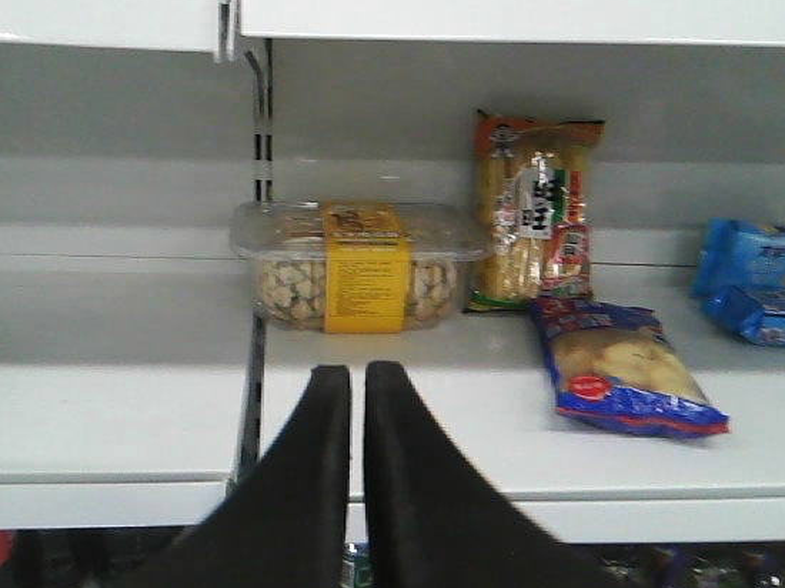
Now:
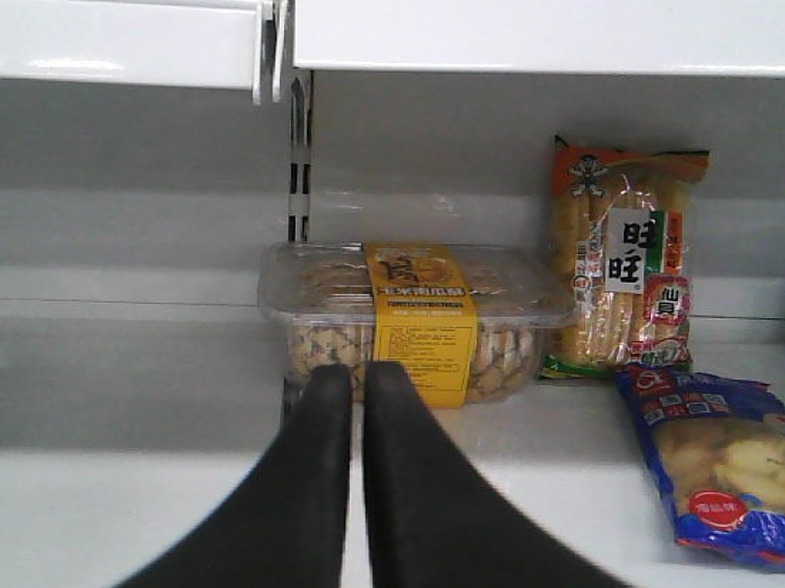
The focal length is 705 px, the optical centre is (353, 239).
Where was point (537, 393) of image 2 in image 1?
[465, 321]
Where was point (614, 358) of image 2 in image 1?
[528, 293]
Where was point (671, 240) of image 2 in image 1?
[572, 194]
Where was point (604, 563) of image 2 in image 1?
[502, 431]
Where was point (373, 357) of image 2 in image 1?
[325, 291]
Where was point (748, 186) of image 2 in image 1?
[641, 150]
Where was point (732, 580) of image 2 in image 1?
[599, 440]
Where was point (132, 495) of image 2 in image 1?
[127, 395]
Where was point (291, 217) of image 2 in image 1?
[257, 181]
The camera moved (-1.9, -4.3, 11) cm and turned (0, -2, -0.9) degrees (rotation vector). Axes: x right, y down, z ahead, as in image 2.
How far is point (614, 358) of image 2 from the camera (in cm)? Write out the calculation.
Match in image 1: (528, 293)
Lens distortion: small
With the camera's turn undone = (528, 293) rotated by (0, 2, 0.9) degrees = (553, 296)
Parallax in y = 296 - 358 = -62 px
Pixels from centre = 296 - 239 = 57 px
Depth = (focal length * move down - pixels from centre * move ahead) / parallax = (705 * (-4.3) - 57 * 11) / (-62) = (-3031.5 - 627) / (-62) = -3658.5 / (-62) = 59.0 cm
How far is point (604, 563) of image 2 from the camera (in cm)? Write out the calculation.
Match in image 1: (502, 431)
Lens distortion: small
With the camera's turn undone = (502, 431) rotated by (0, 2, 0.9) degrees = (525, 435)
Parallax in y = 435 - 563 = -128 px
Pixels from centre = 435 - 239 = 196 px
Depth = (focal length * move down - pixels from centre * move ahead) / parallax = (705 * (-4.3) - 196 * 11) / (-128) = (-3031.5 - 2156) / (-128) = -5187.5 / (-128) = 40.5 cm
